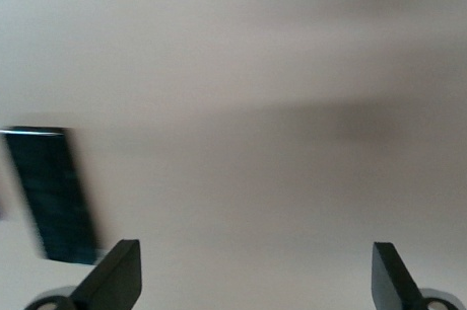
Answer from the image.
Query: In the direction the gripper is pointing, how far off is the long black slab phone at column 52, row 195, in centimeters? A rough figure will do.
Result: approximately 23 cm
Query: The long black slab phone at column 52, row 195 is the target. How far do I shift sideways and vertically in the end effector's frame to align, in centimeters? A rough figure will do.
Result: 22 cm left, 5 cm down
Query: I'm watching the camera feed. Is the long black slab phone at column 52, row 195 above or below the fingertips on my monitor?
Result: above
